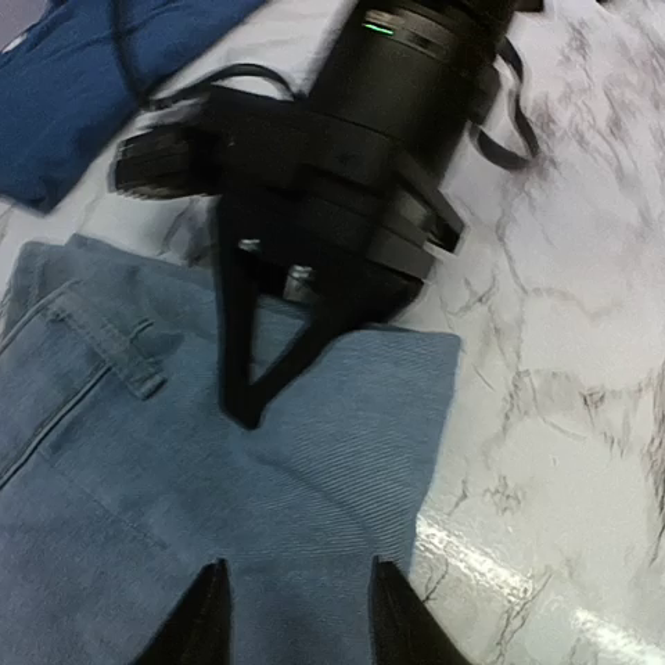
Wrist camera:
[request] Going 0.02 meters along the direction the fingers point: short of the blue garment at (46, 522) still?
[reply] Yes
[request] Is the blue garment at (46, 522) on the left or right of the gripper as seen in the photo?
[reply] Left
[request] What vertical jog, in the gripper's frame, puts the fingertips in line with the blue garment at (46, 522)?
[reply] Down 0.033 meters
